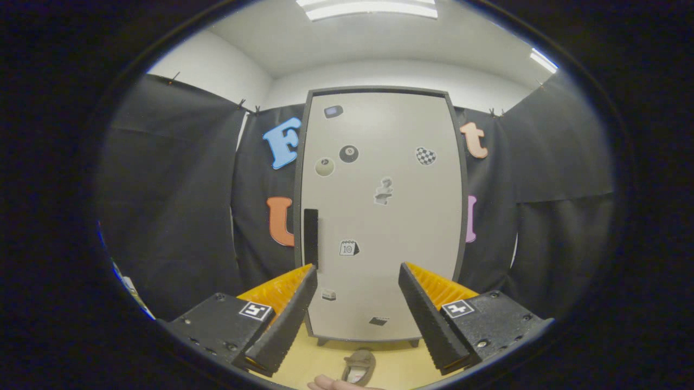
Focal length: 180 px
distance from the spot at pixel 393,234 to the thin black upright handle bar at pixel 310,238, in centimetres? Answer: 19.0
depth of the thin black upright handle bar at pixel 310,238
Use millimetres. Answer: 389
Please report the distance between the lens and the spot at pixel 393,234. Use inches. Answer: 14.5
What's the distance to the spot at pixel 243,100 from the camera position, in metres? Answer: 0.893
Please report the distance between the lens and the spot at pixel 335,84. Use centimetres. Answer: 119.5
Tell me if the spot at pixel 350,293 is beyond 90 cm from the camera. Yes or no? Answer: No
